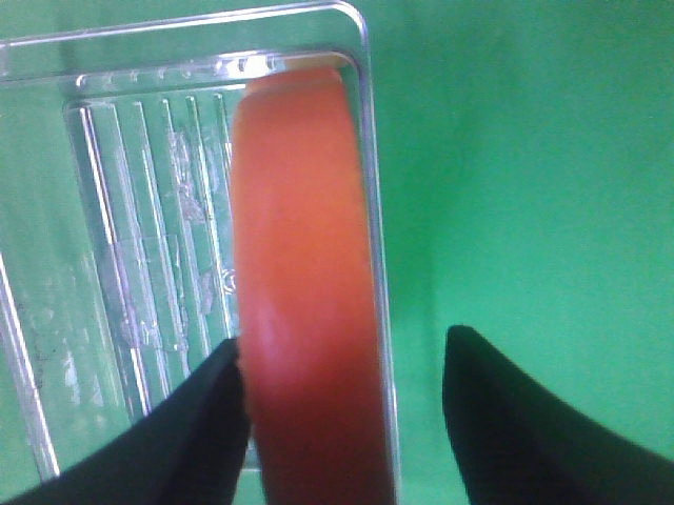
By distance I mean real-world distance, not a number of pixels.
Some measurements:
Q: How far is it from the spot at (157, 355) over to the spot at (181, 113)?
A: 109 millimeters
Q: Find the distance between the spot at (225, 305) and the camera.
A: 229 millimeters
Q: Kindly provide the distance between the spot at (183, 95) and the spot at (225, 305).
A: 89 millimeters
Q: How far away from the viewer does the spot at (181, 113) sit?
A: 210 millimeters
